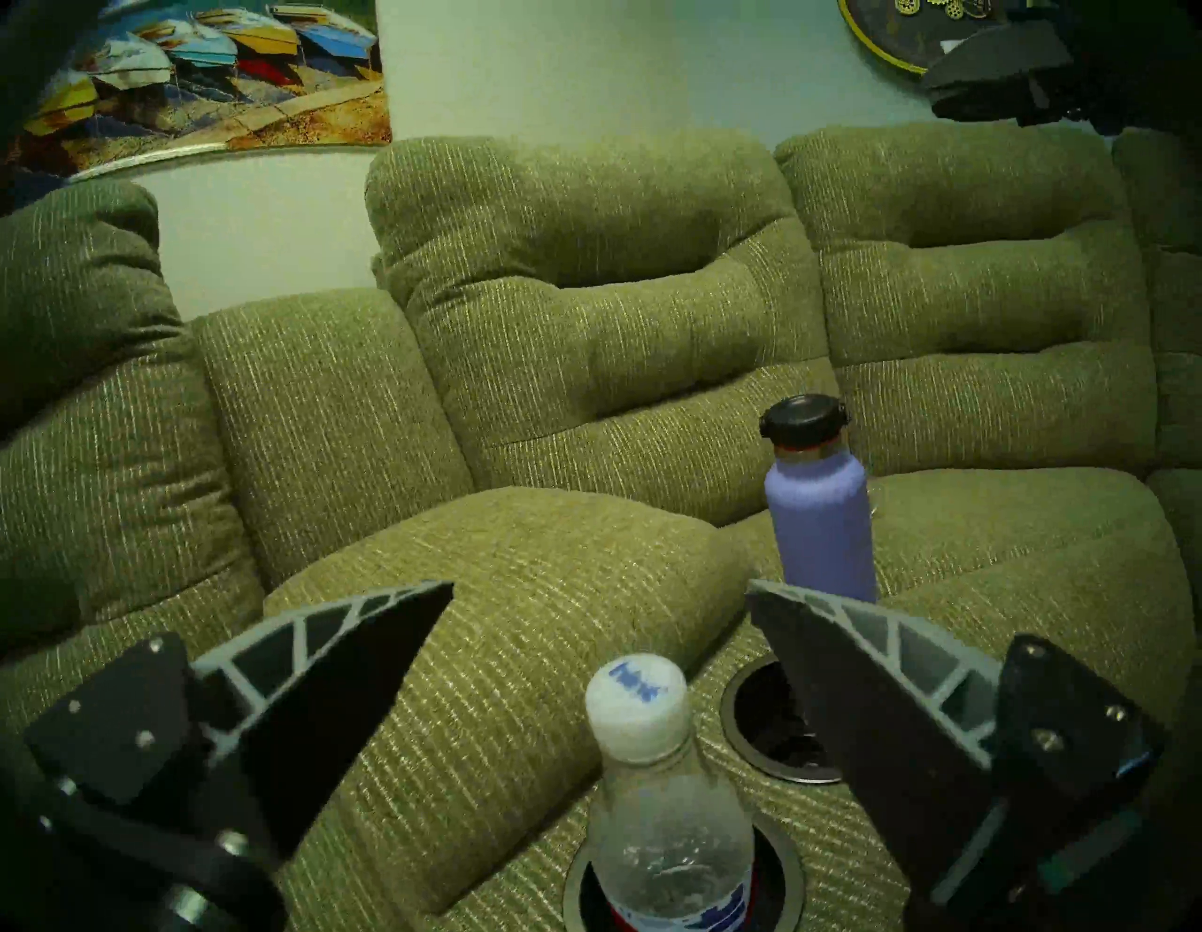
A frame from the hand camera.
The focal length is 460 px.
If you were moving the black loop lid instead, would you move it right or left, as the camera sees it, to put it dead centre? left
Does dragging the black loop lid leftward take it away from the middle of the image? no
